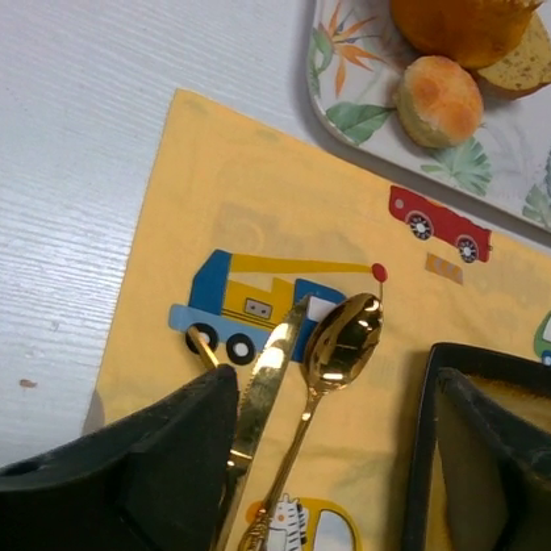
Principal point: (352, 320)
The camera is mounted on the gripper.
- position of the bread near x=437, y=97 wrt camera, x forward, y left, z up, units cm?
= (35.4, -5.8, 15.3)
